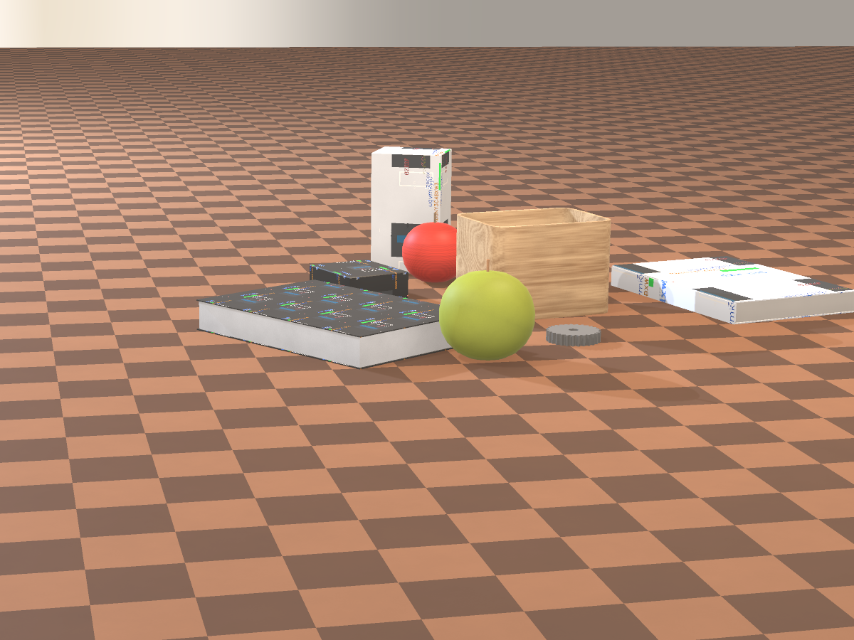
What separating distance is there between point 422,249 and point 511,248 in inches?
7.39

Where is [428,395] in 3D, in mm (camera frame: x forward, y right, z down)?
(1354, 1, 58)

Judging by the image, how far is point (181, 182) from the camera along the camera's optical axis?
2.56 m

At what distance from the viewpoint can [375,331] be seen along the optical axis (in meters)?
1.45

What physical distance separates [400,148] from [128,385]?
601 millimetres

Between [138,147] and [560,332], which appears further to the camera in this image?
[138,147]

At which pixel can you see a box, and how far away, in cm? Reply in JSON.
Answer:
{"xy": [406, 197], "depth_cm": 184.7}

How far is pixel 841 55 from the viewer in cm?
597.5

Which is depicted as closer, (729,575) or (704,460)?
(729,575)

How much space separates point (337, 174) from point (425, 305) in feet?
3.75

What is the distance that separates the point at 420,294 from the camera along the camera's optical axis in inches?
68.90

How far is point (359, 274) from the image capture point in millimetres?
1693

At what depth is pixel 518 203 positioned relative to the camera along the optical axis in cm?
238.8

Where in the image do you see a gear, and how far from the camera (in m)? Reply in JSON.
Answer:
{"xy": [573, 335], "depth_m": 1.527}

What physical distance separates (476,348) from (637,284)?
1.210 feet

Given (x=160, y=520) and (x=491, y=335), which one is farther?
(x=491, y=335)

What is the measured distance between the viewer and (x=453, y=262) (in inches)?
70.37

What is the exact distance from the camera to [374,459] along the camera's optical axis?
1.18m

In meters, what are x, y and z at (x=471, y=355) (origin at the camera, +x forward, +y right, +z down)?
(1.455, 0.037, 0.029)
